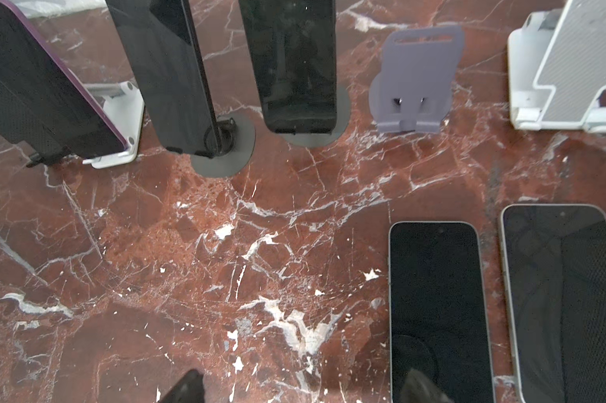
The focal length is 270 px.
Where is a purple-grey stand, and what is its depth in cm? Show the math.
Location: (414, 75)
Edges: (380, 70), (452, 86)
Size in pixels = √((452 - 380)² + (86 - 70)²) = 74 px
Physical size ≈ 6.2 cm
Depth = focal length · physical size / size in pixels = 270 · 6.2 / 74 = 22.6 cm
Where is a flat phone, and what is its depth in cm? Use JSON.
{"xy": [441, 320], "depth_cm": 21.2}
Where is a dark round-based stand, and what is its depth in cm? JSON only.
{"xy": [227, 161], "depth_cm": 31.2}
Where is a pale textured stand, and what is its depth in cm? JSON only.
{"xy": [594, 55], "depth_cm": 19.8}
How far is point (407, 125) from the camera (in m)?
0.265
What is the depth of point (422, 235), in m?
0.233
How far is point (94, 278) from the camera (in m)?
0.305
